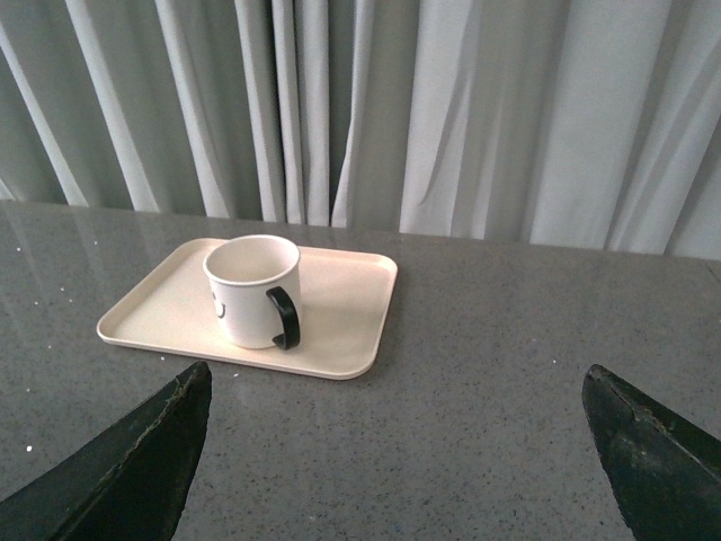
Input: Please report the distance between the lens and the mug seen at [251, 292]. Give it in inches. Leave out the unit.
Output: 16.0
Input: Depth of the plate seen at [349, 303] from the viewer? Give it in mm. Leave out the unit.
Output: 530
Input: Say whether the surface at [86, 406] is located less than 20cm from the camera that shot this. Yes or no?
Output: no
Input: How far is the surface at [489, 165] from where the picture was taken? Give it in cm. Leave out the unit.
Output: 59.3
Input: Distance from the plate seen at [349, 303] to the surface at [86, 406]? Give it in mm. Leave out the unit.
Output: 281
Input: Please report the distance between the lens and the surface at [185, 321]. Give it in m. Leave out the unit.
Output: 0.503
